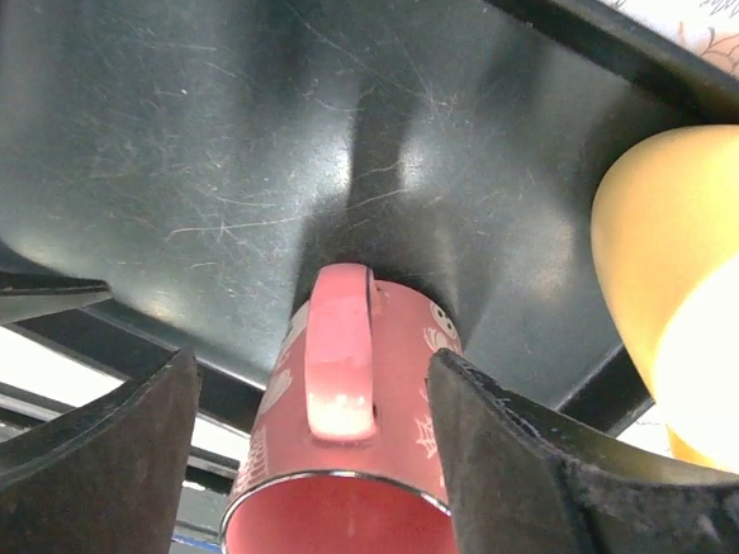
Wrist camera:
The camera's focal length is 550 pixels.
* **the yellow mug at column 721, row 197 forward separation from fingertips along the gripper's pointing direction:** 0.025 m
* **forward end effector travel left to the tray at column 184, row 140:** 0.119 m
* **the pink mug at column 337, row 519 side-to-side offset from the fingertips:** 0.010 m right
